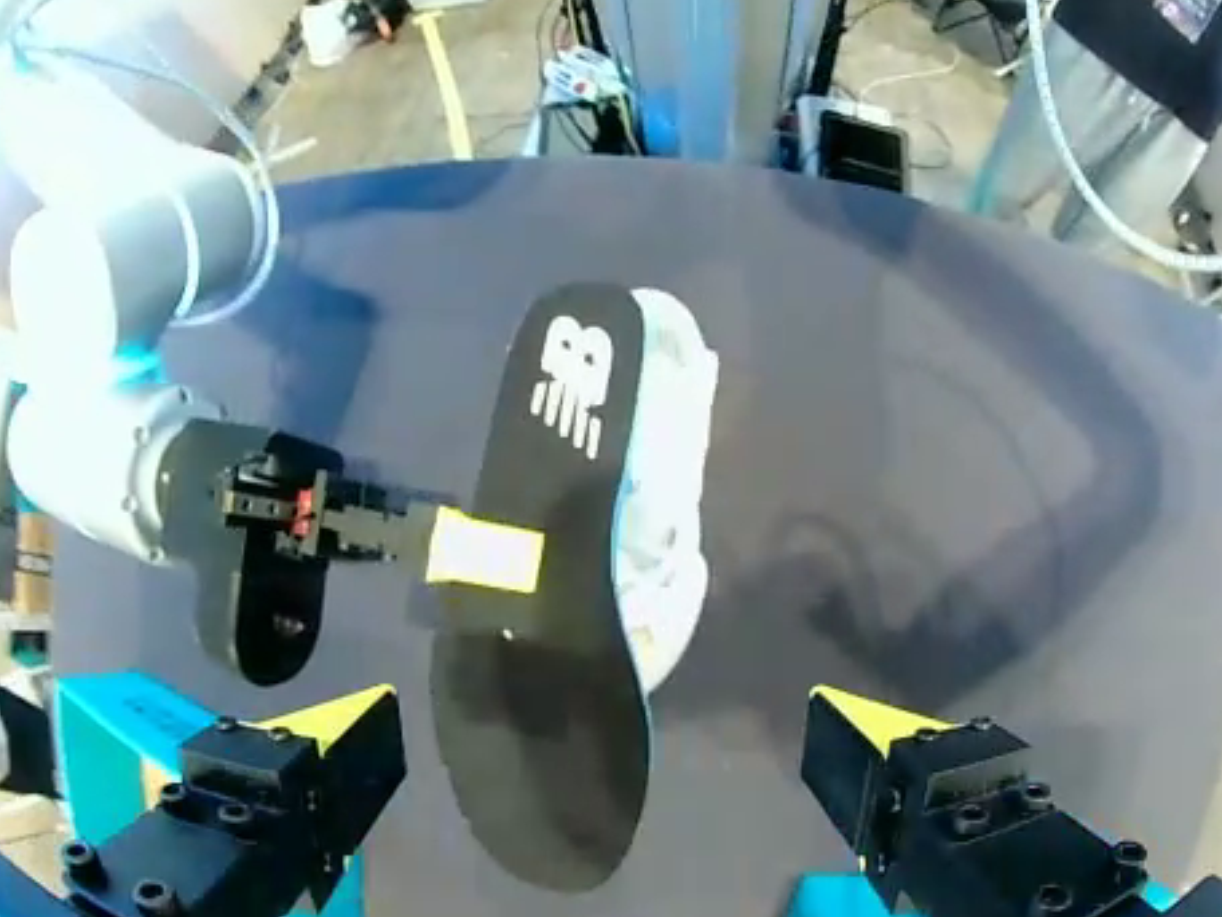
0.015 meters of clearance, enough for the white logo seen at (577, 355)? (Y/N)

N

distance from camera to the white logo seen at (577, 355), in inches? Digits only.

8.9

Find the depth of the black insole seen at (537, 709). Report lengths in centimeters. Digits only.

20.4

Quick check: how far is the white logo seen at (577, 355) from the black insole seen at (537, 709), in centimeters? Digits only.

14.1

